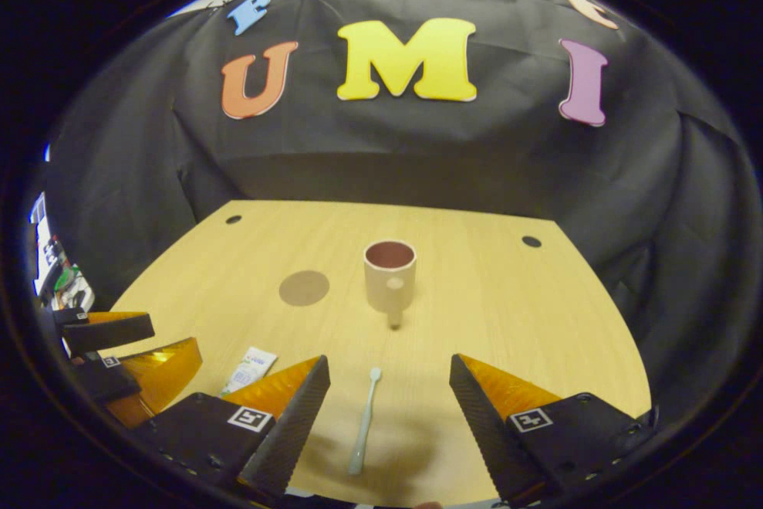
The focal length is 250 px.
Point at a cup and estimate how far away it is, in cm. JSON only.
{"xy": [390, 256], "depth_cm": 37.3}
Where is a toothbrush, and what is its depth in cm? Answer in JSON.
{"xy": [377, 371], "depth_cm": 28.2}
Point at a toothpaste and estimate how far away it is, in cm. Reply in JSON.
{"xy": [257, 360], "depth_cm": 28.2}
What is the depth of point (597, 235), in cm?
58.9
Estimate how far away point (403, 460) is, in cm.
18.9
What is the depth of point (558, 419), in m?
0.06
